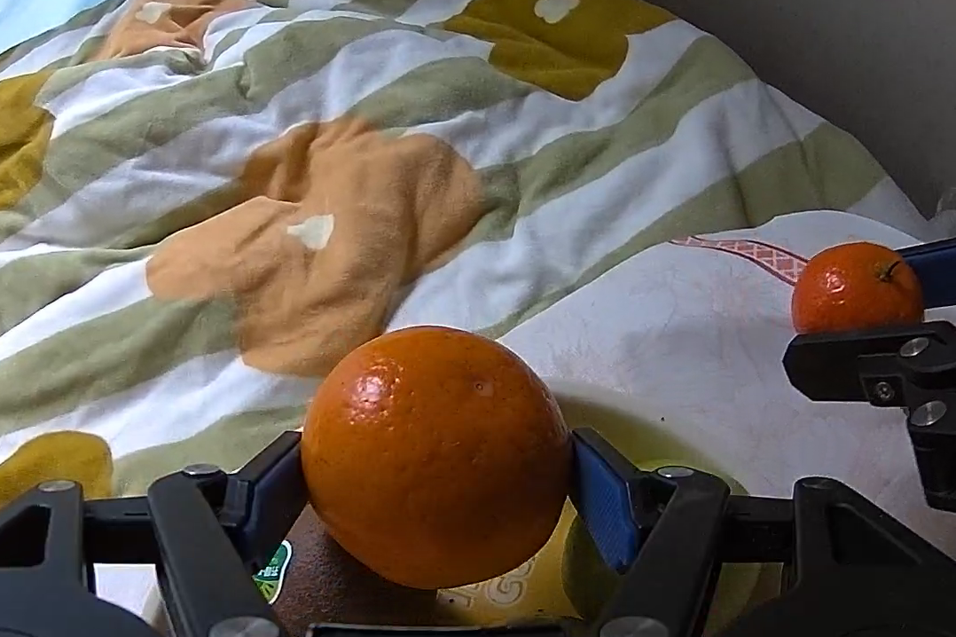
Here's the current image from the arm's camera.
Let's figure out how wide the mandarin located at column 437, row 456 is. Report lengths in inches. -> 2.2
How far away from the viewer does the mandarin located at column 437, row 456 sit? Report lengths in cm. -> 12.0
